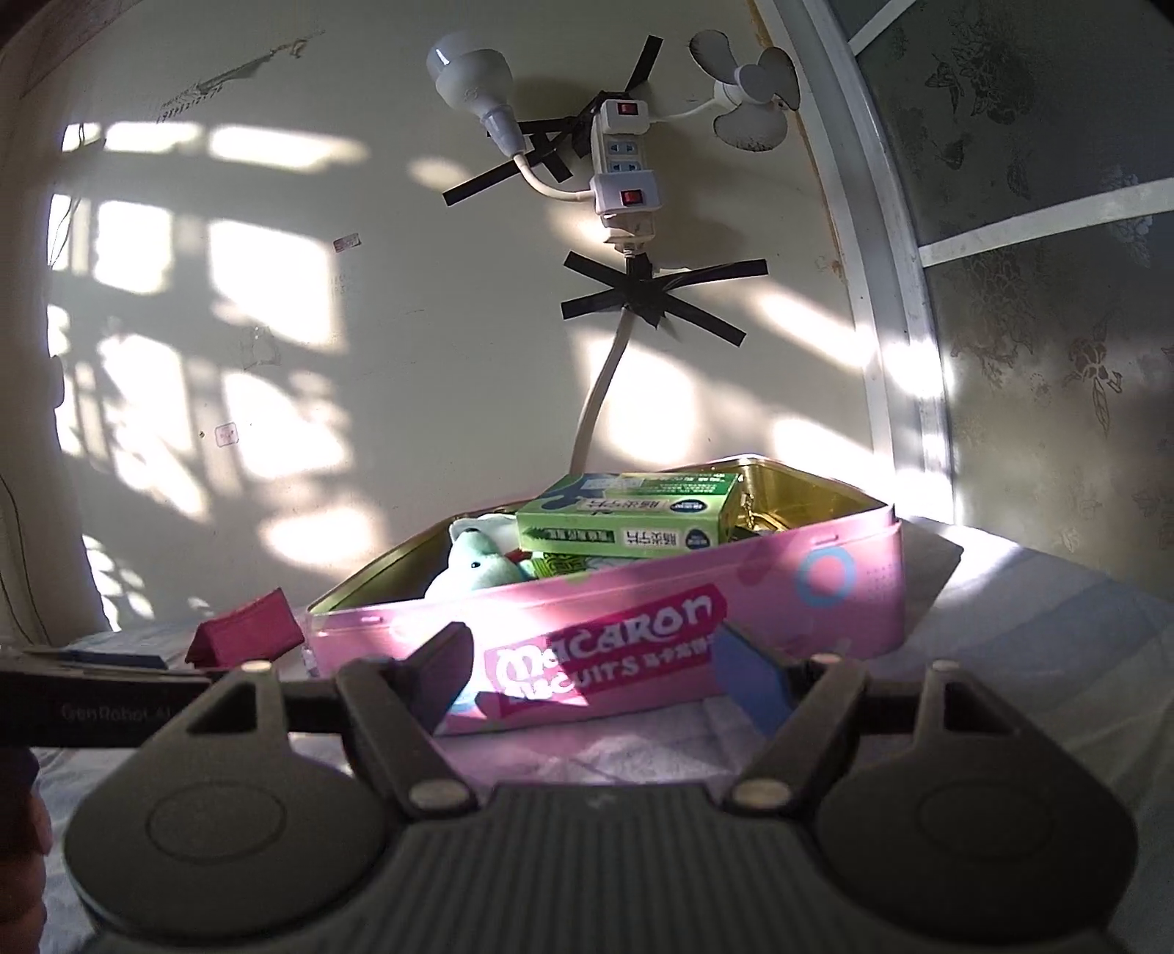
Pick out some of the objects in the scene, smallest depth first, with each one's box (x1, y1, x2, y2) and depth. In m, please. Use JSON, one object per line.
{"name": "pink biscuit tin", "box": [307, 456, 904, 733], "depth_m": 0.227}
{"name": "green medicine box", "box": [517, 473, 741, 558], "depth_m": 0.300}
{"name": "light blue plush toy", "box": [425, 528, 528, 599], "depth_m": 0.335}
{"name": "small white fan", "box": [690, 30, 800, 152], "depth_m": 0.368}
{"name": "white light bulb", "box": [426, 33, 525, 156], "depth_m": 0.406}
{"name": "white power strip", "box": [591, 99, 661, 255], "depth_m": 0.461}

